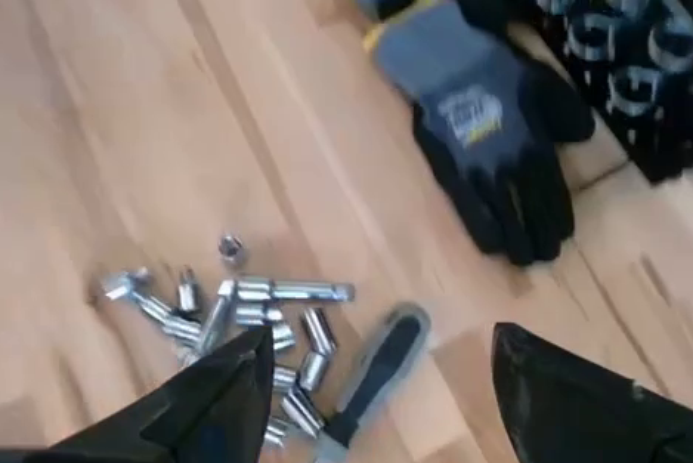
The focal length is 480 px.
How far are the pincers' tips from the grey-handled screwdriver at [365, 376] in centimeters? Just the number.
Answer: 16.6
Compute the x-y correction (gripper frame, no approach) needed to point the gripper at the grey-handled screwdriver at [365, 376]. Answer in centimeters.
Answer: 0.3 right / 9.9 down
